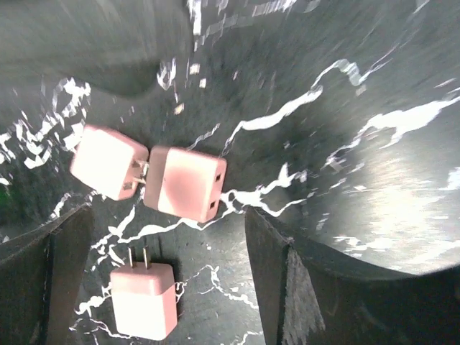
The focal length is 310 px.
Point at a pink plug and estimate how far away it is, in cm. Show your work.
Position in the image: (144, 301)
Edge pixels: (111, 296), (174, 292)
Size in the image = sqrt((174 - 111)^2 + (296 - 292)^2) = 63 px
Physical size: about 4.5 cm
Distance from the camera = focal length * physical size / size in the image = 310 * 4.5 / 63 = 22.1 cm
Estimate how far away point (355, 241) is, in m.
0.175
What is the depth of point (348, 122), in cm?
17.4
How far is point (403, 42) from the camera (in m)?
0.161
